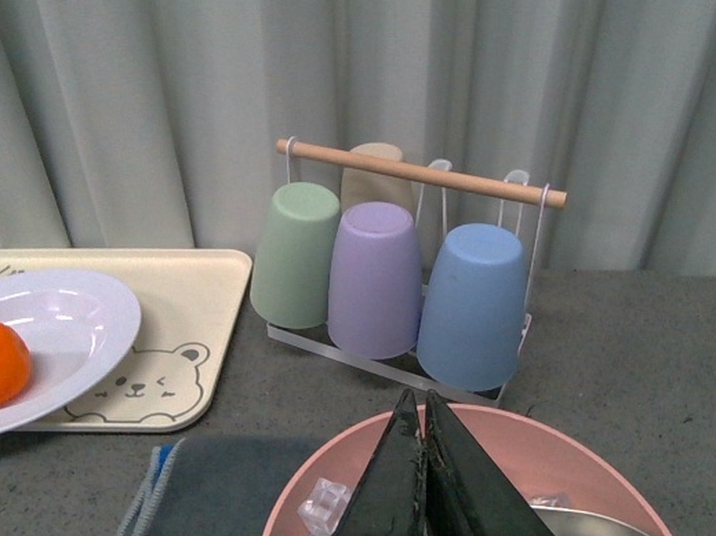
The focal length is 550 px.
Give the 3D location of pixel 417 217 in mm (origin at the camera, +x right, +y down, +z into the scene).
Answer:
(54, -46, 500)

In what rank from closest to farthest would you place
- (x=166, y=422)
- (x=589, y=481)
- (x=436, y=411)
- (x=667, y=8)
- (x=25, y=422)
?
(x=436, y=411) → (x=589, y=481) → (x=25, y=422) → (x=166, y=422) → (x=667, y=8)

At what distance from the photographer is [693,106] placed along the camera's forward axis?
22.24 inches

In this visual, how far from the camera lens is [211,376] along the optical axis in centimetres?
48.9

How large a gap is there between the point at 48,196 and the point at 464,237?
0.496 metres

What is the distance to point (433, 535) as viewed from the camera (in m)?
0.083

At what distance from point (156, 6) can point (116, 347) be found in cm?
32.2

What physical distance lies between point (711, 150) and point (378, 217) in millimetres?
431

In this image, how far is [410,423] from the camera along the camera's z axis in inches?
3.45

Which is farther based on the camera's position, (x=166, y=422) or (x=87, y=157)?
(x=87, y=157)

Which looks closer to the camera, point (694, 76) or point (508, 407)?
point (508, 407)

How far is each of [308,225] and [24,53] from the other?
0.371 metres

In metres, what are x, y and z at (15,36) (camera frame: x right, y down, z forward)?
(-0.336, -0.228, 0.542)

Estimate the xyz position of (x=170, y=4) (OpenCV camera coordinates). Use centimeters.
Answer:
(-17.6, -24.8, 51.9)

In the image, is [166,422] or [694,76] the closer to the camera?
[166,422]

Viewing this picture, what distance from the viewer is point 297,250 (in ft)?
1.407

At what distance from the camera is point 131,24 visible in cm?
51.1

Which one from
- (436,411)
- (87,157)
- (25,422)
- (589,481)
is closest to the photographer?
(436,411)

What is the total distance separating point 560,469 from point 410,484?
0.885ft

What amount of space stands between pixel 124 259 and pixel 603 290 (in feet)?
1.836

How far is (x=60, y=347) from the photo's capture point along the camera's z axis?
52.3 cm

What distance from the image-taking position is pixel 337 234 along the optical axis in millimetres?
414

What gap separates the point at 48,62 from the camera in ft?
1.788
